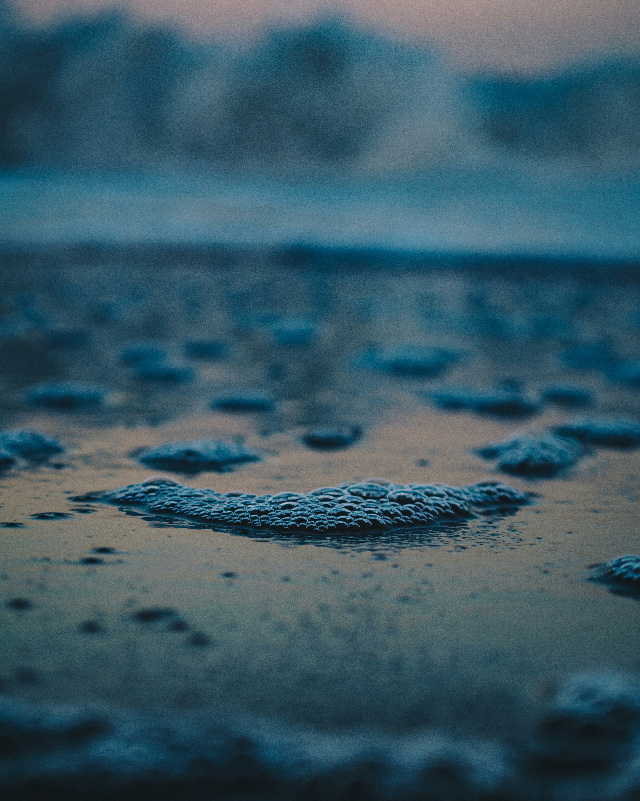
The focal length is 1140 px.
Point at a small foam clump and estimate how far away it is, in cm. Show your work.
Location: (318, 504)
Opposite edges: (75, 498), (526, 501)
Apparent size = sqrt((526 - 75)^2 + (501 - 498)^2) = 451 px
Real size ≈ 20.0 cm
Distance from the camera = focal length * real size / apparent size = 1140 * 20.0 / 451 = 50.6 cm
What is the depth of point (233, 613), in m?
0.416
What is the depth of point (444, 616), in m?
0.418
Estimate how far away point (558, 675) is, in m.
0.390
